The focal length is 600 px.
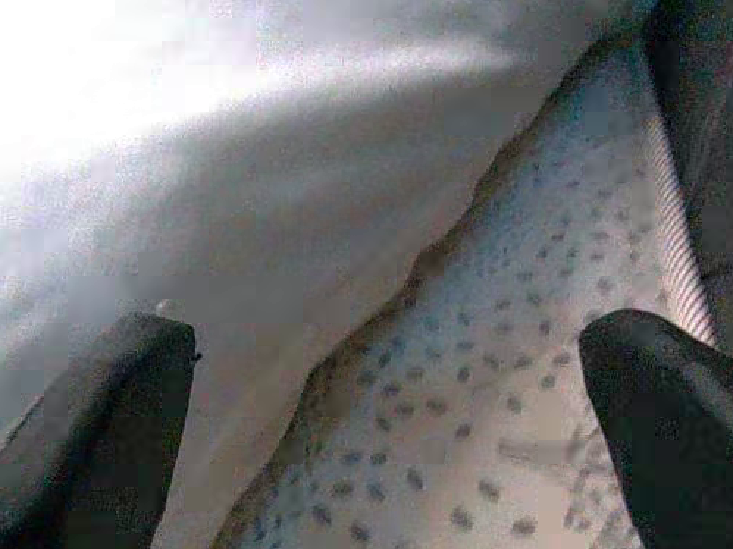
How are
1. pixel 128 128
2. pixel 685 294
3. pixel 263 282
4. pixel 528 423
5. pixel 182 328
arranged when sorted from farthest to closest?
pixel 685 294 → pixel 528 423 → pixel 263 282 → pixel 128 128 → pixel 182 328

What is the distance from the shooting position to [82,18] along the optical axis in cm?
13.5

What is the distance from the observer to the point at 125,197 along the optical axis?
4.62 inches

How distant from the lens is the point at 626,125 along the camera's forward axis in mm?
378

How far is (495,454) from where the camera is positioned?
0.228 meters

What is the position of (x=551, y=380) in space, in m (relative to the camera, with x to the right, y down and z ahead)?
(0.077, 0.045, 0.252)

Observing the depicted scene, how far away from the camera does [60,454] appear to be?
0.061 m

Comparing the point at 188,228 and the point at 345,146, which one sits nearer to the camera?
the point at 188,228

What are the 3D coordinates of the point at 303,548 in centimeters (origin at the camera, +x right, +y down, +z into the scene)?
(-2.2, 9.4, 20.1)

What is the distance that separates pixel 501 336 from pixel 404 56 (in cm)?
13.3

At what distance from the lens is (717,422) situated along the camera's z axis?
0.226ft

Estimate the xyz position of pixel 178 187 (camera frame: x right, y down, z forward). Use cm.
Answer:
(-3.9, -1.8, 12.5)

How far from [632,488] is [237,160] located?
3.99 inches

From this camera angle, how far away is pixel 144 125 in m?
0.125

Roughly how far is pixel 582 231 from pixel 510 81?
108mm

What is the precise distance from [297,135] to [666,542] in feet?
0.375

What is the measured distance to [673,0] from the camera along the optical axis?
16.28 inches

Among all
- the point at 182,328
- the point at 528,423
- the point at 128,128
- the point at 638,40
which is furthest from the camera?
the point at 638,40

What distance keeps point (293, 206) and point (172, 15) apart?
5.3 centimetres

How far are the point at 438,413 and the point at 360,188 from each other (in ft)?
0.360

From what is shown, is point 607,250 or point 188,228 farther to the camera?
point 607,250

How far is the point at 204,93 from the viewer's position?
136 millimetres

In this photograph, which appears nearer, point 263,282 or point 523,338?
point 263,282
